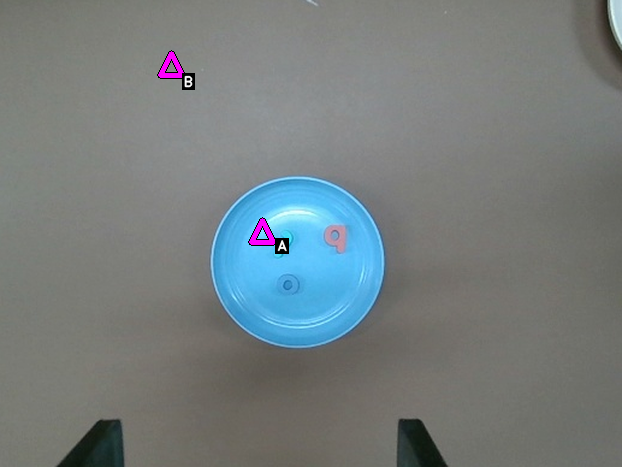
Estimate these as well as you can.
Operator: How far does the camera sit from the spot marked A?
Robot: 54.1 cm.
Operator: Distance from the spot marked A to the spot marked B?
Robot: 21.6 cm.
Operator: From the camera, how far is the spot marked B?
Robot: 53.0 cm.
